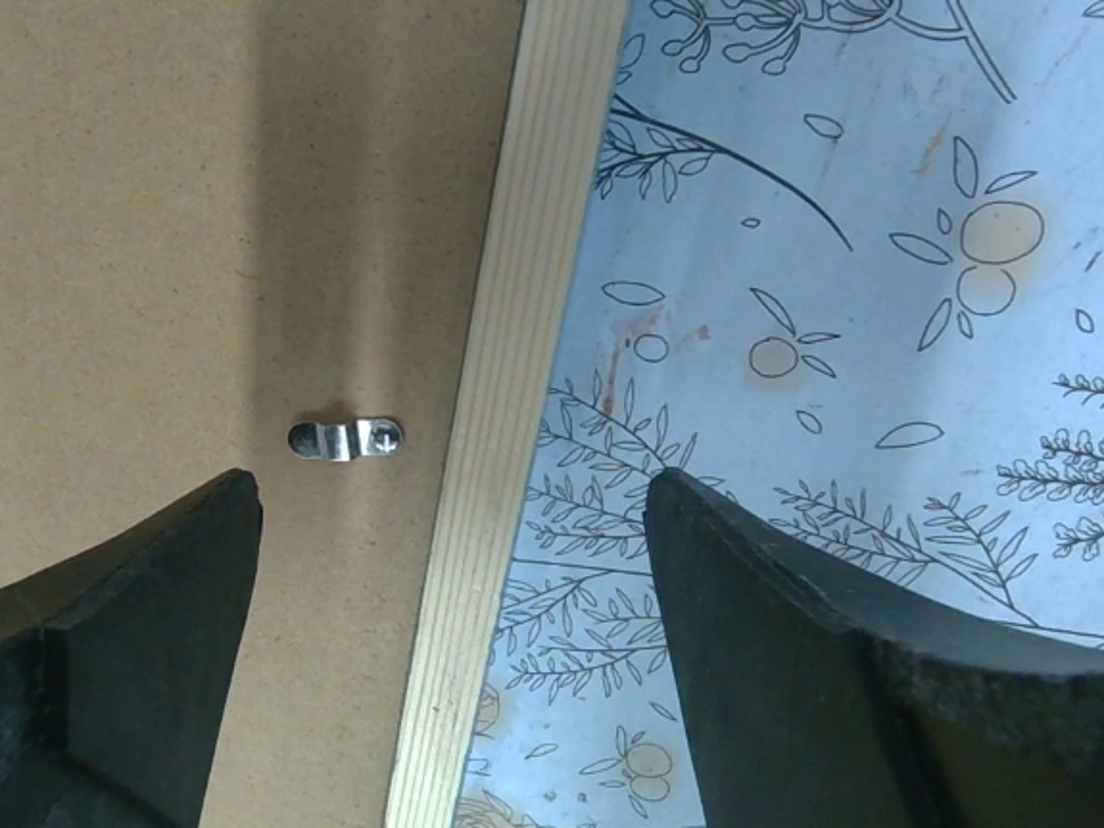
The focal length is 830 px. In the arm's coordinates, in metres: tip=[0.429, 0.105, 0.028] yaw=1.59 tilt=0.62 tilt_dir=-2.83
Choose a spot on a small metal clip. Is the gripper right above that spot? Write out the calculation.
Small metal clip: at (371, 435)
Going straight down, the gripper lands at: (461, 468)
Offset right in the picture ≈ -0.019 m
Offset up in the picture ≈ 0.004 m
Picture right, in the arm's axes = (cos(yaw), sin(yaw)) = (cos(1.59), sin(1.59)) = (-0.019, 1.000)
Picture up, in the arm's axes = (-sin(yaw), cos(yaw)) = (-1.000, -0.019)
Move = offset right × picture right + offset up × picture up = -0.019 × (-0.019, 1.000) + 0.004 × (-1.000, -0.019) = (-0.004, -0.019) m
New position = tip + move = (0.429, 0.105) + (-0.004, -0.019) = (0.425, 0.086) m
Length of the move = √((-0.004)² + (-0.019)²) = 0.019 m
Lined up (within 0.02 m)? 0.019 < 0.02, so yes
